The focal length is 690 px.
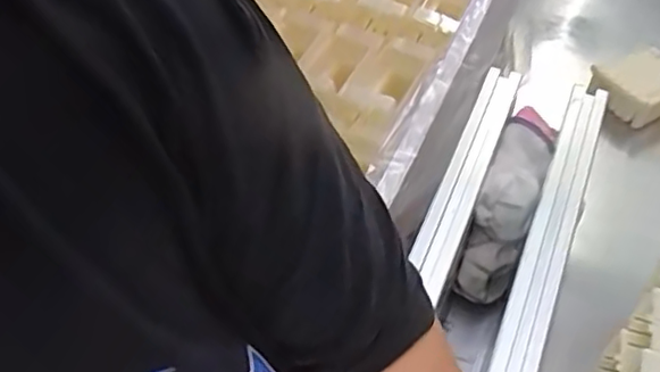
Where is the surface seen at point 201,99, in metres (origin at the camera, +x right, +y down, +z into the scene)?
(-0.042, -0.028, 0.225)

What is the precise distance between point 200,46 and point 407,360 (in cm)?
19.7

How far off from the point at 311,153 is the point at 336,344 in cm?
9.4

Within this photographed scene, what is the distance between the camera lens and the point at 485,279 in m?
0.557

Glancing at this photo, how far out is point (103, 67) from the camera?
19.8 cm

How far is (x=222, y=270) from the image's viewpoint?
0.253m

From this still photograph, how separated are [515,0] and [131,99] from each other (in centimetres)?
71.3

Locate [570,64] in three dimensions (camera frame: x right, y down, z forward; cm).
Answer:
(30.4, -15.4, 87.6)

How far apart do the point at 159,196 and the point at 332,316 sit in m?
0.111

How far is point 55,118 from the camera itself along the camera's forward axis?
7.67 inches

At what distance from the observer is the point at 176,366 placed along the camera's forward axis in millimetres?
227

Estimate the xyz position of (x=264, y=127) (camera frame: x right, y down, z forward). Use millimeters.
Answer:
(-24, -21, 245)

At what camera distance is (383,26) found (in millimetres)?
687

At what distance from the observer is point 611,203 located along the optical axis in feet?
2.409

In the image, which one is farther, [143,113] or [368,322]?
[368,322]

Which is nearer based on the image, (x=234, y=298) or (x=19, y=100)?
(x=19, y=100)

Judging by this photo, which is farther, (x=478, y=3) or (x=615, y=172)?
(x=615, y=172)

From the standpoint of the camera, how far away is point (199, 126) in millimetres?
225

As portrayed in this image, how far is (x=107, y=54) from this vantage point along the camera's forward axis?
19.9cm

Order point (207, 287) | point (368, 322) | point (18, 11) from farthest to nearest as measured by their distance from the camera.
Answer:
point (368, 322), point (207, 287), point (18, 11)

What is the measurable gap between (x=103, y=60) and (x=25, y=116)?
2.7 centimetres

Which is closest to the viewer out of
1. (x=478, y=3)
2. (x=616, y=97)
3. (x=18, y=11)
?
(x=18, y=11)

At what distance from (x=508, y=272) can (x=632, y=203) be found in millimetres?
242
